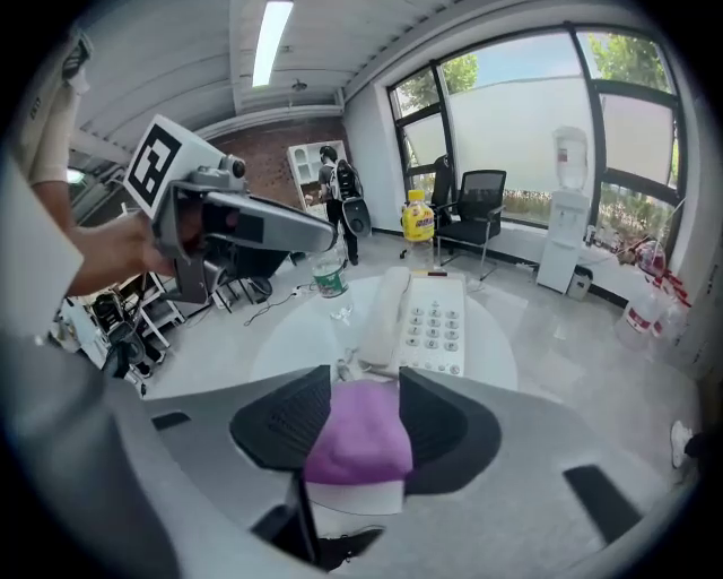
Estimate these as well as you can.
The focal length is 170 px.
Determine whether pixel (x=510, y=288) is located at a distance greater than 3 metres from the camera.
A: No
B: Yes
A
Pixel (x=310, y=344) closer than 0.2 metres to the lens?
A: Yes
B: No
B
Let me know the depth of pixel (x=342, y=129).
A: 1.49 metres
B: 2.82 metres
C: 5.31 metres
B
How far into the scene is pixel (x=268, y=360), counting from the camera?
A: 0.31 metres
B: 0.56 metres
A
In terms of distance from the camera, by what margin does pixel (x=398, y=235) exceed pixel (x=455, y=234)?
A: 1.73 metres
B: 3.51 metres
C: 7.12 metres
A
